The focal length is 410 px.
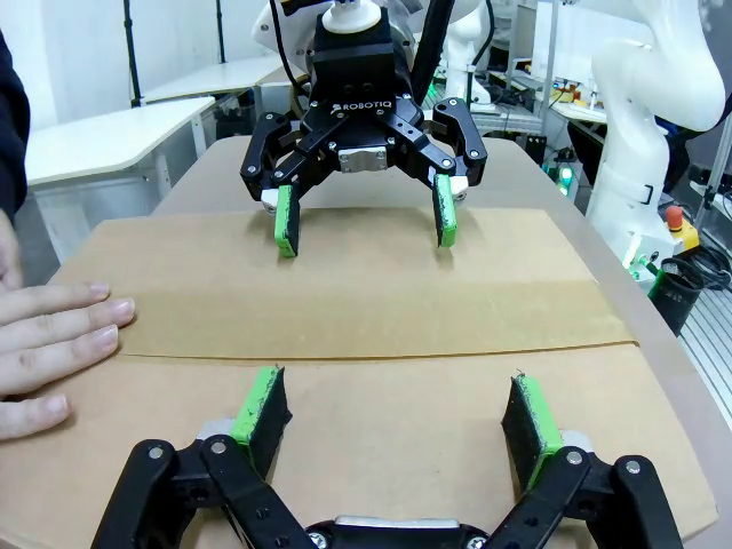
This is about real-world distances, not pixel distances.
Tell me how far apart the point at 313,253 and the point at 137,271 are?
0.368ft

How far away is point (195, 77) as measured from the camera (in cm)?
170.2

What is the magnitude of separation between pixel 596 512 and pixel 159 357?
185 millimetres

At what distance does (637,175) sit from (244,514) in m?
0.661

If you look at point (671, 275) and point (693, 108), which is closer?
point (693, 108)

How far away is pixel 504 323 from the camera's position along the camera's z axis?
195 mm

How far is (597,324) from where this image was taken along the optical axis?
191 millimetres

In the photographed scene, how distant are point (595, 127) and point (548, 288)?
69.15 inches

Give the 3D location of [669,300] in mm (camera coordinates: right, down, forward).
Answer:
(446, 28, 495)

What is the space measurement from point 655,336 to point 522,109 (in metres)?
1.514

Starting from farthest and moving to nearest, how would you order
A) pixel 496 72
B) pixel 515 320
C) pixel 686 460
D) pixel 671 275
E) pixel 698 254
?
pixel 496 72
pixel 698 254
pixel 671 275
pixel 515 320
pixel 686 460

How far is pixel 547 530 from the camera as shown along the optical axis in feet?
0.226

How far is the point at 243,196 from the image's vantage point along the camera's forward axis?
0.552m

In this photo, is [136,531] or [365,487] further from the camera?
[365,487]

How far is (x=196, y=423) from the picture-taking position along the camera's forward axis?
0.149 m

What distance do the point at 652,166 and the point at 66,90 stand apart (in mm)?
1801

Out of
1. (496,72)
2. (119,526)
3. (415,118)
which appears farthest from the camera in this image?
(496,72)

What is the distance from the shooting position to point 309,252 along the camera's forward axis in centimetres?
24.7

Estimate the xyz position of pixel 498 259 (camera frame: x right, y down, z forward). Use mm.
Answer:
(79, -13, 239)

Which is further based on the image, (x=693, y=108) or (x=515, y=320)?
(x=693, y=108)

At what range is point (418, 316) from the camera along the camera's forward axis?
20.0 cm

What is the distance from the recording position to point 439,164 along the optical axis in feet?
0.783

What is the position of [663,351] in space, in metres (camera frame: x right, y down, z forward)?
(0.279, 0.066, 0.314)
